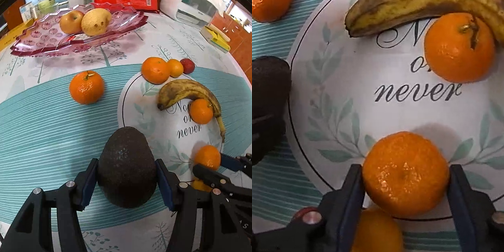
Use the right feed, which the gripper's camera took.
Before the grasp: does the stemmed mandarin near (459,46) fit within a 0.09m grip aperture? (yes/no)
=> yes
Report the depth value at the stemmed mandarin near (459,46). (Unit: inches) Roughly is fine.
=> 5in
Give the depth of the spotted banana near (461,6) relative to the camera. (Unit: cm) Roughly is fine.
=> 13cm
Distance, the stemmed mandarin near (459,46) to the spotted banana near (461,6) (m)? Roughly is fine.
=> 0.03m
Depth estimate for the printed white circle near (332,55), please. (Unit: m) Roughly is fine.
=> 0.17m
